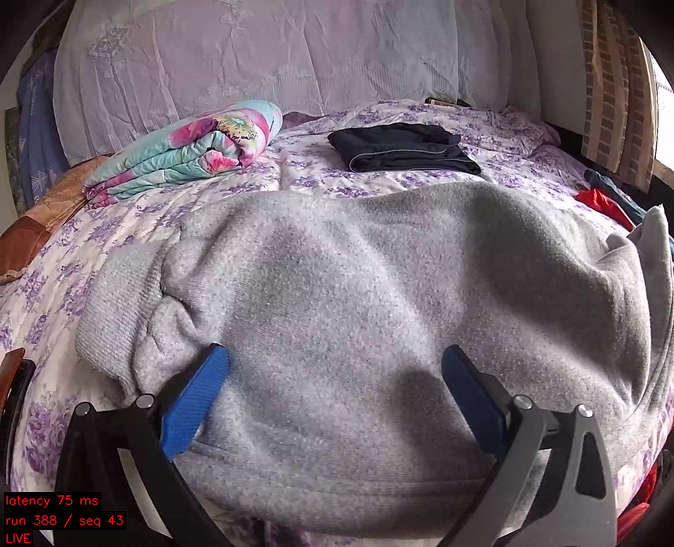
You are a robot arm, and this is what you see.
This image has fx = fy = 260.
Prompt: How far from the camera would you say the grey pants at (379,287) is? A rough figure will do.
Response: 5 inches

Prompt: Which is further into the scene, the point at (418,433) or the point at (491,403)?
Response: the point at (418,433)

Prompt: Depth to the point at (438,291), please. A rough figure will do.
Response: 5 inches

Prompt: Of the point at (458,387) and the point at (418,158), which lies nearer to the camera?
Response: the point at (458,387)

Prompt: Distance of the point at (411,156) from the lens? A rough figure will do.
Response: 16 inches

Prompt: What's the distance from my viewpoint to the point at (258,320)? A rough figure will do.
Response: 4 inches

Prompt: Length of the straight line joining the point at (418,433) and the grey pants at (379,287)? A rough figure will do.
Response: 3 inches

